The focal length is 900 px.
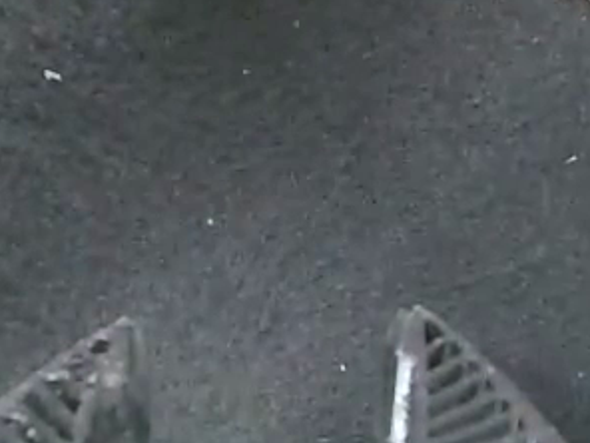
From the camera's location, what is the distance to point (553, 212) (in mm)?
186

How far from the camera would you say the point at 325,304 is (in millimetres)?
179

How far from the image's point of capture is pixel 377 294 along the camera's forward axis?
0.592ft

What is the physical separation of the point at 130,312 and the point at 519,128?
0.086m

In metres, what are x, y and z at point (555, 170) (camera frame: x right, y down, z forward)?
(0.052, -0.010, 0.187)

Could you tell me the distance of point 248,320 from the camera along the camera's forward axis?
0.582 ft

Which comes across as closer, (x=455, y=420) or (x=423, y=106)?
(x=455, y=420)

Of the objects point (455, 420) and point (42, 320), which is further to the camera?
point (42, 320)

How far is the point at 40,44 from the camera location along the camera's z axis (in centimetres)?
18.2

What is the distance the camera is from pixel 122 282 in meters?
0.176

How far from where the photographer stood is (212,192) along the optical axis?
180 millimetres

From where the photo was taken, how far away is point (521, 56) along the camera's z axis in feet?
0.624

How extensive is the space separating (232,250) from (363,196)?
1.12 inches

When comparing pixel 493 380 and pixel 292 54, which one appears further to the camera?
pixel 292 54

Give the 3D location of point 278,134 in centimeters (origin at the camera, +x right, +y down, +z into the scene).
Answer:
(-0.3, -1.8, 18.3)

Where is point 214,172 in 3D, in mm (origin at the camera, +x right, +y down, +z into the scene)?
(-16, -10, 181)

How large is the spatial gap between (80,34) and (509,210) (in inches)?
3.68

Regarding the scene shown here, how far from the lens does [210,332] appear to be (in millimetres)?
176

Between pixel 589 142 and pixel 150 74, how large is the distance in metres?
0.089

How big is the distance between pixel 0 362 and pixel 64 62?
0.202ft

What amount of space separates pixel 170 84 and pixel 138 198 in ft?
0.080
